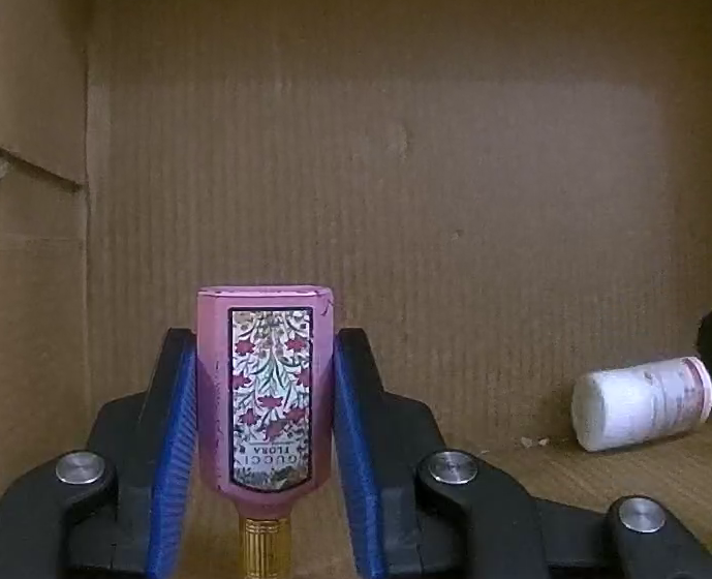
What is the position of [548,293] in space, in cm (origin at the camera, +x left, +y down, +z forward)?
(-6.7, 0.3, 21.5)

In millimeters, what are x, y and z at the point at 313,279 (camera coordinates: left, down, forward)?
(14, -3, 204)

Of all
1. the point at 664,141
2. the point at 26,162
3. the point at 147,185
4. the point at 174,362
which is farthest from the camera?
the point at 664,141

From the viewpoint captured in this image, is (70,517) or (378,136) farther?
(378,136)

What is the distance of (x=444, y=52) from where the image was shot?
0.208m

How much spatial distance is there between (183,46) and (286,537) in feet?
0.515

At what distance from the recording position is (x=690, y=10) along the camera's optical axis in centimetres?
22.2

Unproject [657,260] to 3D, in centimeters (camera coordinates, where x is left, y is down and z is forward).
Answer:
(-11.4, -0.7, 22.2)

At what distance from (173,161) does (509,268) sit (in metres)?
0.118

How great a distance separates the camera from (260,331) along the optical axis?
0.369 feet

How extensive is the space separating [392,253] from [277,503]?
112 millimetres

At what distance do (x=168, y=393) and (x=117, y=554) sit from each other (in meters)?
0.032

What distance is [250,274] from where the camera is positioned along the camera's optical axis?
0.661 feet

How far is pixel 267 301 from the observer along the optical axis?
11.3cm

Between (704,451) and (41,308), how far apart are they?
0.701 ft

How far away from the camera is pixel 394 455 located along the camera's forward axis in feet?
0.281

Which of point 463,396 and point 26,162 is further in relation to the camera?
point 463,396

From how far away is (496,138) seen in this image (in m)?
0.212

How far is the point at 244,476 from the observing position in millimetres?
110

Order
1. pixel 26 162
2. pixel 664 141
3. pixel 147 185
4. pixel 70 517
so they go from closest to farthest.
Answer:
1. pixel 70 517
2. pixel 26 162
3. pixel 147 185
4. pixel 664 141

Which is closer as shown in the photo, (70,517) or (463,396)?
(70,517)

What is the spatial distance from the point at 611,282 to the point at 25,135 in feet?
0.641

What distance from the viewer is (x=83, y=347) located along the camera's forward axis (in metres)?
0.189
